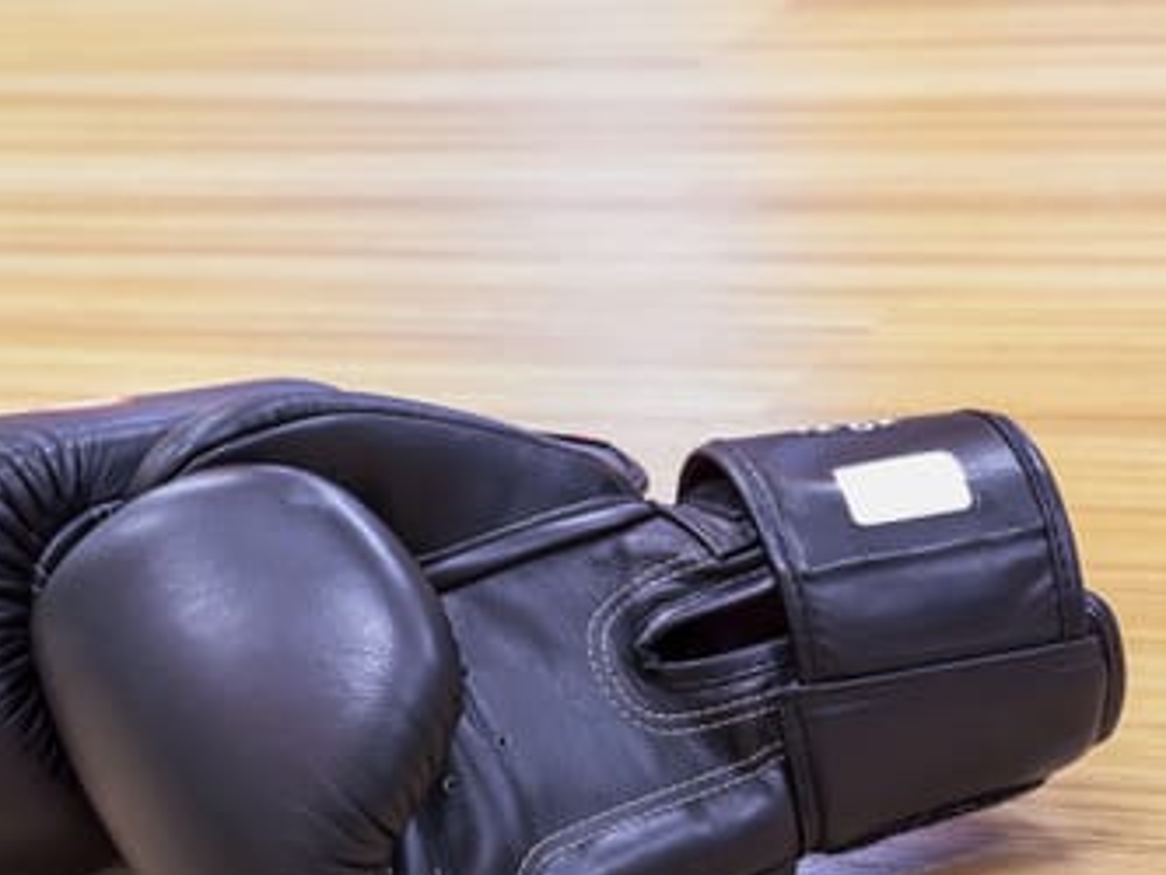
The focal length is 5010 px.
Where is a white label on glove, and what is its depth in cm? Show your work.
Position in the image: (905, 488)
Edges: (842, 491), (964, 484)
Size in the image = √((964 - 842)² + (491 - 484)²) = 122 px
True size ≈ 3.0 cm
Distance from the camera = focal length × true size / size in the image = 5010 × 3.0 / 122 = 123.2 cm
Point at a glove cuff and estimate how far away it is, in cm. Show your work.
Position in the image: (919, 614)
Edges: (849, 428), (989, 799)
Size in the image = √((989 - 849)² + (799 - 428)²) = 397 px
True size ≈ 9.8 cm
Distance from the camera = focal length × true size / size in the image = 5010 × 9.8 / 397 = 123.7 cm
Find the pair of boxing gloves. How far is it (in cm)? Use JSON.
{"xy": [411, 687], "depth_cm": 116.5}
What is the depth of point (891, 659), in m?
1.223
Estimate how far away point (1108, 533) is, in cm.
144.4
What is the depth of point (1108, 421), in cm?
153.3
